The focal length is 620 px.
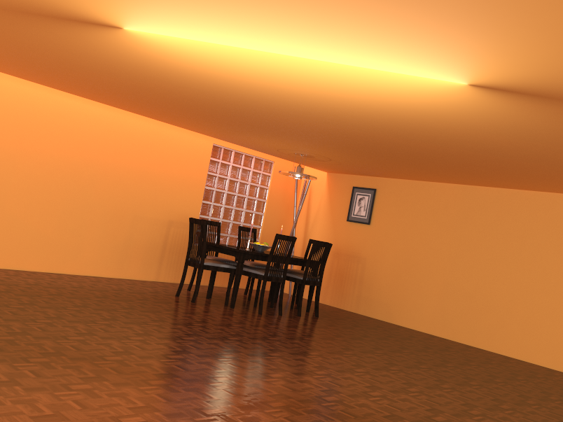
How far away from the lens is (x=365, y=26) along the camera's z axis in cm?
252

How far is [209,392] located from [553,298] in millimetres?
4353

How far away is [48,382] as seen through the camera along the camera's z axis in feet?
8.85

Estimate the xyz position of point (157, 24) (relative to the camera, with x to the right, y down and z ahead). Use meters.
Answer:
(-0.61, -0.91, 3.01)

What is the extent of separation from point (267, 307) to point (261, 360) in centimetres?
268

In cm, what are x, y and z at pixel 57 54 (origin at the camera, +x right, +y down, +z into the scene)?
(-149, -104, 410)

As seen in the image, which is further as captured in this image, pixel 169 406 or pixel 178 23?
pixel 178 23

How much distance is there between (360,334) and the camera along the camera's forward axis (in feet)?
19.4

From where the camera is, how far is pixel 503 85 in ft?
9.76

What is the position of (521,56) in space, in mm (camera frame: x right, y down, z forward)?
(971, -627, 2538)

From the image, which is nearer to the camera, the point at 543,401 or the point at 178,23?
the point at 178,23

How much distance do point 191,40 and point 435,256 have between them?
469 centimetres

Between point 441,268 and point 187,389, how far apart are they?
15.1 feet

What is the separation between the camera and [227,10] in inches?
103

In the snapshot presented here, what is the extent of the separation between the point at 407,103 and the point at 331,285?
4.63 meters

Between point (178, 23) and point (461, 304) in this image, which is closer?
point (178, 23)

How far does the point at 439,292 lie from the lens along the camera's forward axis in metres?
6.99

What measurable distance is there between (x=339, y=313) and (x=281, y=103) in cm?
369

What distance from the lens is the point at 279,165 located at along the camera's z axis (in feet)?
27.2

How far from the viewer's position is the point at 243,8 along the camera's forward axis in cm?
256

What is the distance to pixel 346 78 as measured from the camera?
336 cm

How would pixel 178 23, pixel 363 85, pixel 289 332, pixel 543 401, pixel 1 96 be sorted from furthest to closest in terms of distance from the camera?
pixel 1 96 > pixel 289 332 > pixel 543 401 > pixel 363 85 > pixel 178 23

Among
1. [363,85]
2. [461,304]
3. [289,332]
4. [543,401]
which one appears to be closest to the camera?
[363,85]
